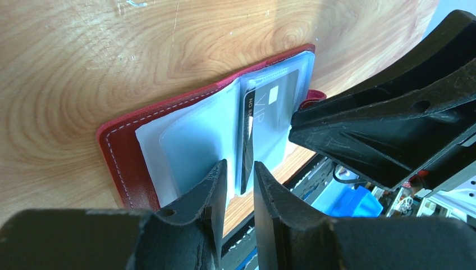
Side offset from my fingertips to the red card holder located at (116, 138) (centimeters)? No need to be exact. 5 cm to the left
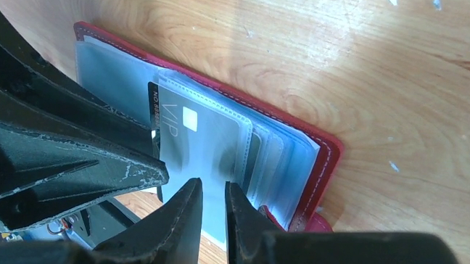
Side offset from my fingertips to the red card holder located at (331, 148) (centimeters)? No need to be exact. 5 cm to the right
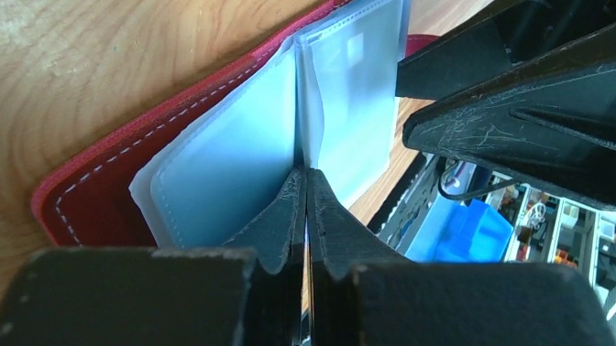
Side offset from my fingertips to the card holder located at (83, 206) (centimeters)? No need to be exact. 4 cm to the left
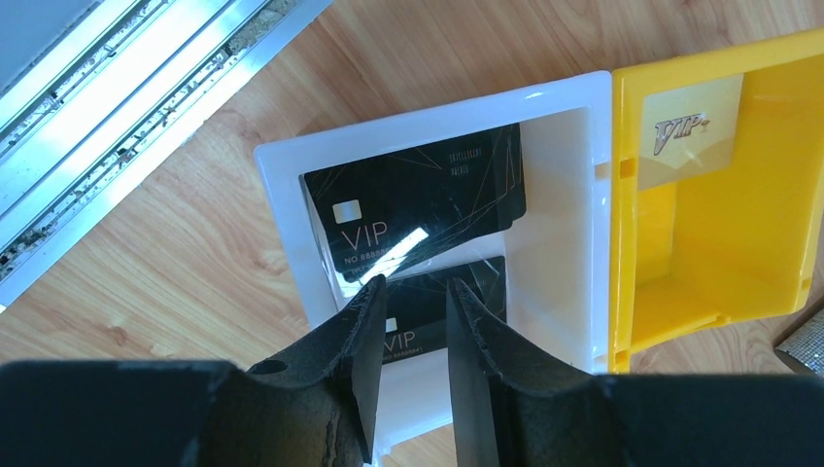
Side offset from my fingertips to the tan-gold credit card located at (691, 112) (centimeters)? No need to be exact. 13 cm to the right
